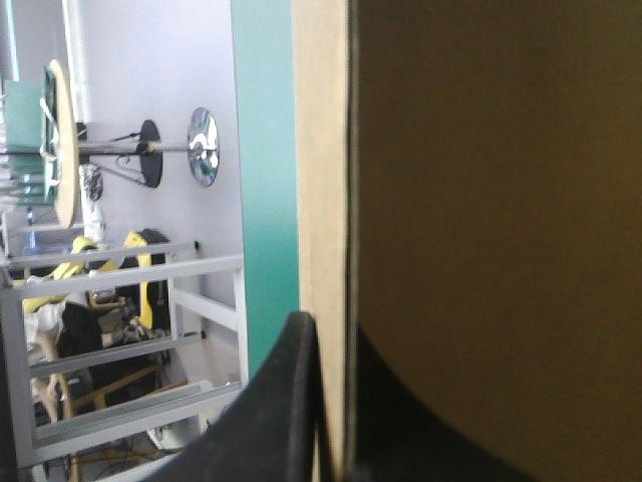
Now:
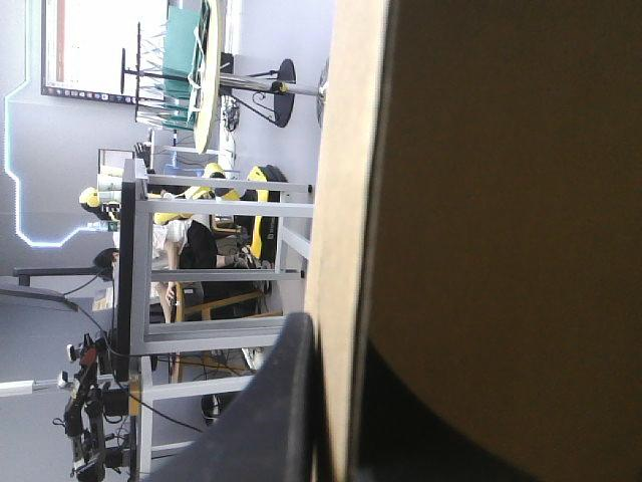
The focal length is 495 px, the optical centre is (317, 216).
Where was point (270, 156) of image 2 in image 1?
[145, 219]
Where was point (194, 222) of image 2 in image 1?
[68, 304]
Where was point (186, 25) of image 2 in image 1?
[26, 98]
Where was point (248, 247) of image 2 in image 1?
[137, 318]
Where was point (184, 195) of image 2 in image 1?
[52, 276]
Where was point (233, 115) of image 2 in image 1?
[95, 184]
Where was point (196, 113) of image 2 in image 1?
[55, 187]
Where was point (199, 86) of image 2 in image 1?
[54, 158]
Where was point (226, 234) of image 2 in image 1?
[108, 309]
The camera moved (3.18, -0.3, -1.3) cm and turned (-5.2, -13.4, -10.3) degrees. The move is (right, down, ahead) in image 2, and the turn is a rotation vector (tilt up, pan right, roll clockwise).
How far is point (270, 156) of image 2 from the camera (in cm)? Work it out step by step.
Match in image 1: (145, 219)
Lens distortion: small
Corrected for the turn = (145, 219) rotated by (5.2, 13.4, 10.3) degrees = (272, 156)
Shift in x = 272 - 270 = 2 px, too small to triangulate
Depth: about 414.2 cm
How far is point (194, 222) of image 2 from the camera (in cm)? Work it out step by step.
Match in image 1: (68, 304)
Lens distortion: small
Corrected for the turn = (68, 304) rotated by (5.2, 13.4, 10.3) degrees = (194, 221)
Shift in y = 221 - 222 = -1 px, too small to triangulate
Depth: about 436.3 cm
